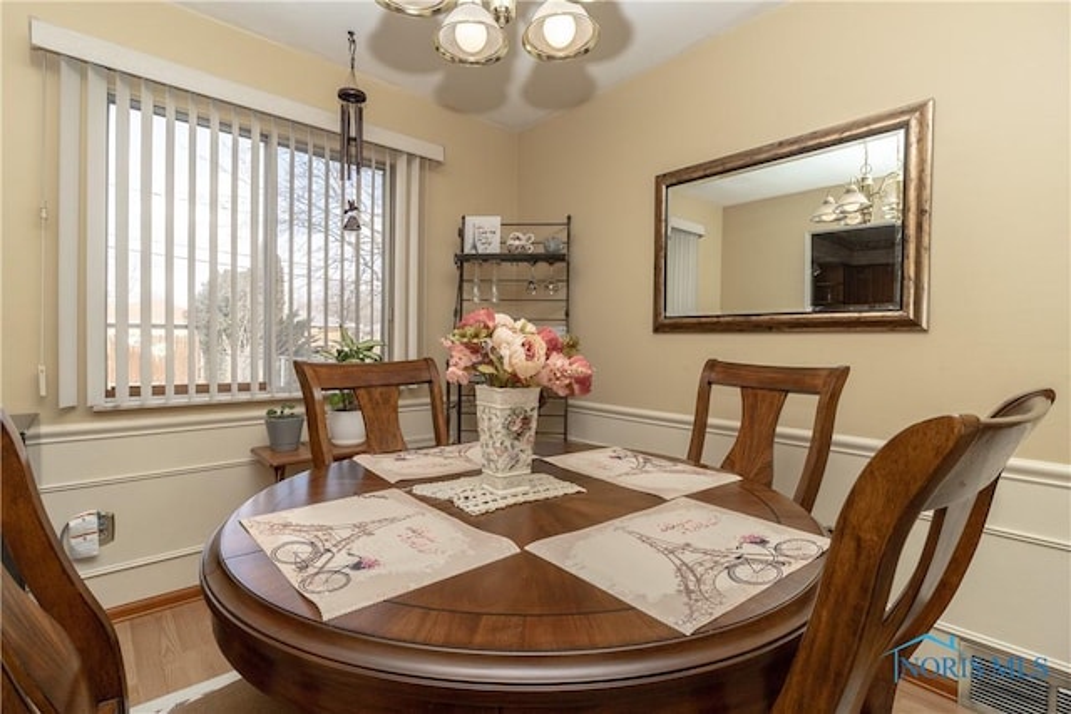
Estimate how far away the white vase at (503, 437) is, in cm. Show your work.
Endpoints: (507, 387), (503, 490)
Real size ≈ 23.1 cm
Size in pixels = √((507 − 503)² + (490 − 387)²) = 103 px
Focal length ≈ 520 px
Depth = focal length × real size ÷ size in pixels = 520 × 23.1 ÷ 103 = 116.6 cm
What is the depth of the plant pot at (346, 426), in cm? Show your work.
Endpoints: (328, 428), (364, 428)
Real size ≈ 16.3 cm
Size in pixels = 364 − 328 = 36 px
Depth = focal length × real size ÷ size in pixels = 520 × 16.3 ÷ 36 = 235.4 cm
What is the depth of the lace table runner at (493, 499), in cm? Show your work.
Endpoints: (417, 496), (584, 488)
Real size ≈ 37.6 cm
Size in pixels = √((584 − 417)² + (496 − 488)²) = 167 px
Depth = focal length × real size ÷ size in pixels = 520 × 37.6 ÷ 167 = 117.1 cm
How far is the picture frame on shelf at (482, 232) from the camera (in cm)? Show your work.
Endpoints: (482, 215), (482, 254)
Real size ≈ 21.3 cm
Size in pixels = 254 − 215 = 39 px
Depth = focal length × real size ÷ size in pixels = 520 × 21.3 ÷ 39 = 284.0 cm
